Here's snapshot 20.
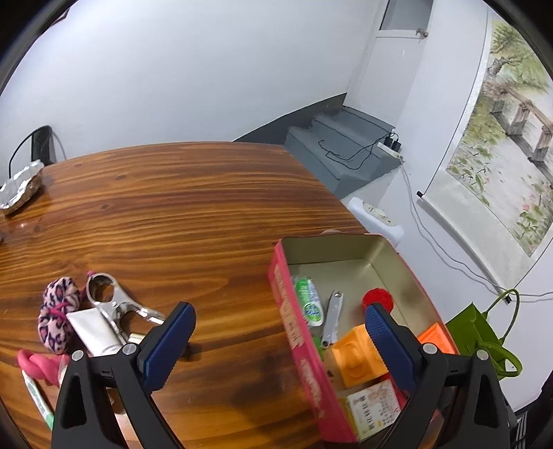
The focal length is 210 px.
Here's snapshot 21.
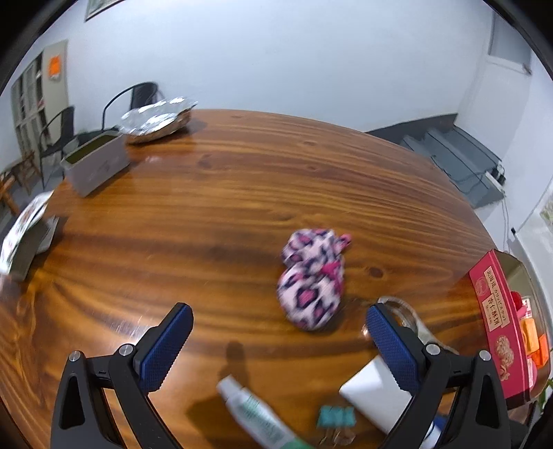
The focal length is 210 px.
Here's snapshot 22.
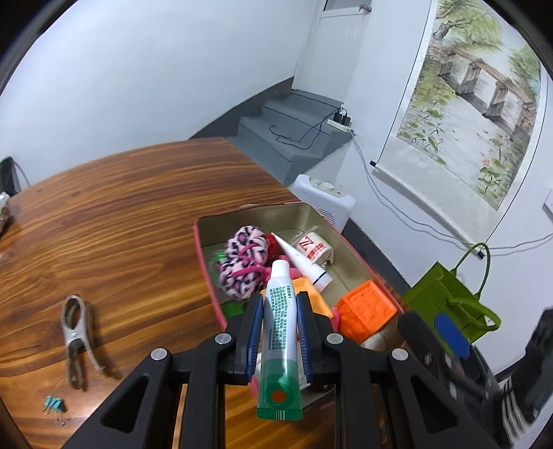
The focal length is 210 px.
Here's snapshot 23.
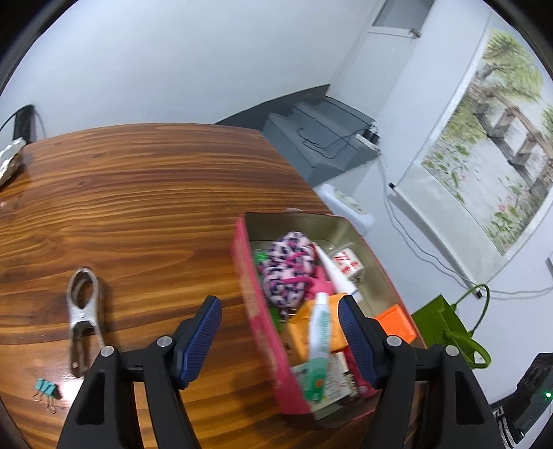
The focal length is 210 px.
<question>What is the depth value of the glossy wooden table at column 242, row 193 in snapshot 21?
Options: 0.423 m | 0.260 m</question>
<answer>0.260 m</answer>
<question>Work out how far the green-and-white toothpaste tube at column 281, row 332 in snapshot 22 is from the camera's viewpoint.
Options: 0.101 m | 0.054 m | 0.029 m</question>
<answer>0.101 m</answer>
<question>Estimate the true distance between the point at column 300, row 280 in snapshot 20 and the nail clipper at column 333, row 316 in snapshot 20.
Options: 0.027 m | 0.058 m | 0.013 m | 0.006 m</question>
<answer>0.058 m</answer>
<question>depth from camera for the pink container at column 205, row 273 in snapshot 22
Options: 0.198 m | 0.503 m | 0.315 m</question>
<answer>0.198 m</answer>
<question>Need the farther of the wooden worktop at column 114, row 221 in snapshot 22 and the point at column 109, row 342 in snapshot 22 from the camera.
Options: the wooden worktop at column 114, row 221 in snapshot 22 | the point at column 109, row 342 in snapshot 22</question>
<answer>the wooden worktop at column 114, row 221 in snapshot 22</answer>
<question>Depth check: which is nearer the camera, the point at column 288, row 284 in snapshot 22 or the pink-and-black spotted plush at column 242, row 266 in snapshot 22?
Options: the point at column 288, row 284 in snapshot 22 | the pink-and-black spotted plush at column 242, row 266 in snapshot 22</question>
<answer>the point at column 288, row 284 in snapshot 22</answer>
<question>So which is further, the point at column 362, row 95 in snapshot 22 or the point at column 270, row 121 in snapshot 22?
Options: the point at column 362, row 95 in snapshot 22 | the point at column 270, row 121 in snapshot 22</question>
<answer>the point at column 270, row 121 in snapshot 22</answer>
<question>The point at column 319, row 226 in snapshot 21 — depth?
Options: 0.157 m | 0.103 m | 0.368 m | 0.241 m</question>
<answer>0.241 m</answer>
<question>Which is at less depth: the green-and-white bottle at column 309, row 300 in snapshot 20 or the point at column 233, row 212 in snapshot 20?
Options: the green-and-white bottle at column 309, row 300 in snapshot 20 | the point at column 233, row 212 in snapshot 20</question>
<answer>the green-and-white bottle at column 309, row 300 in snapshot 20</answer>
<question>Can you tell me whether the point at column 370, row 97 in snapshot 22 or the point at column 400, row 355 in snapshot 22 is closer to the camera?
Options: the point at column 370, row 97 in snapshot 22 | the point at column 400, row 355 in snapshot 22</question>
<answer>the point at column 400, row 355 in snapshot 22</answer>
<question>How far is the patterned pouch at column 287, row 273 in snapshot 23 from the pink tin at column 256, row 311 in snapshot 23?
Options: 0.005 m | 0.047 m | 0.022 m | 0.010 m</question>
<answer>0.047 m</answer>
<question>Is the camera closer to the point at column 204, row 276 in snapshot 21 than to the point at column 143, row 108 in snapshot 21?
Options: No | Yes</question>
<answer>Yes</answer>
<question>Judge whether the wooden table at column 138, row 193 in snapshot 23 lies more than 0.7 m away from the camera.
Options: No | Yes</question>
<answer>No</answer>
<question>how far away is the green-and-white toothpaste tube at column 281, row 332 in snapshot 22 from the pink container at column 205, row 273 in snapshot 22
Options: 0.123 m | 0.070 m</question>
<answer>0.123 m</answer>
